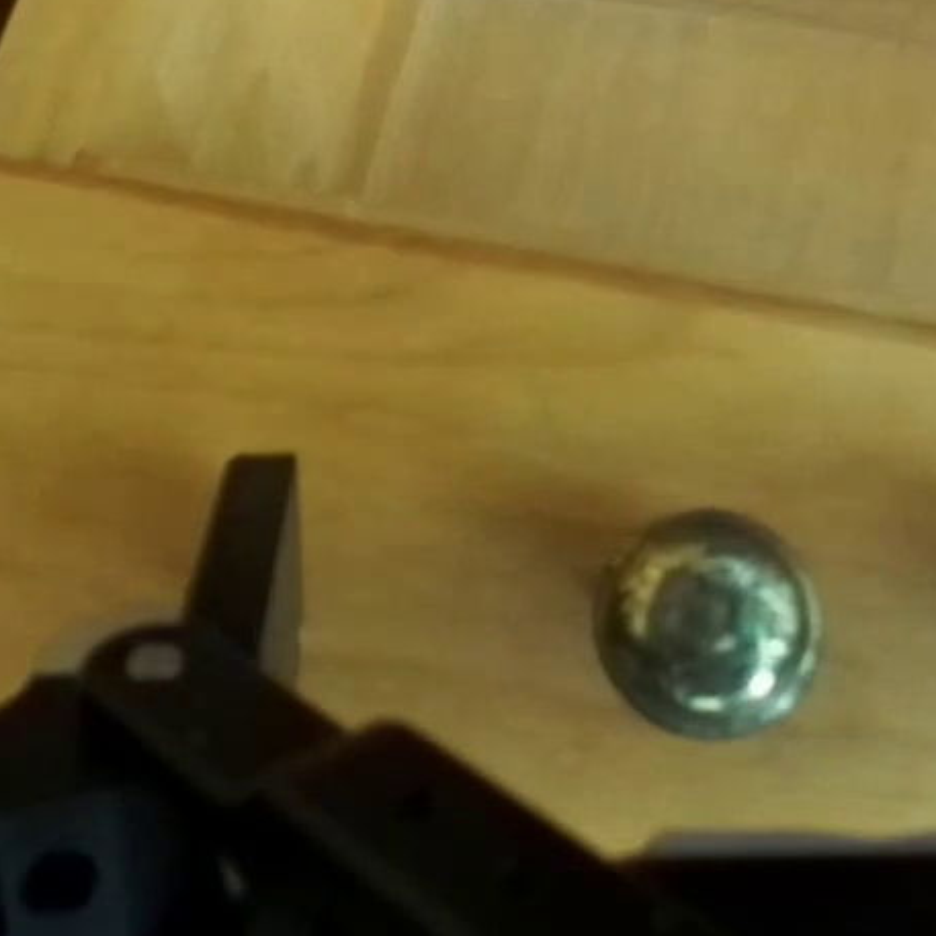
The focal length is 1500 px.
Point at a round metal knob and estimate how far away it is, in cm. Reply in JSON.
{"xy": [707, 603], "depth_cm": 14.3}
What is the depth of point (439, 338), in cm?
17.2
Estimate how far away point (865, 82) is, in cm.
34.3
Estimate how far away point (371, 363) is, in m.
0.172
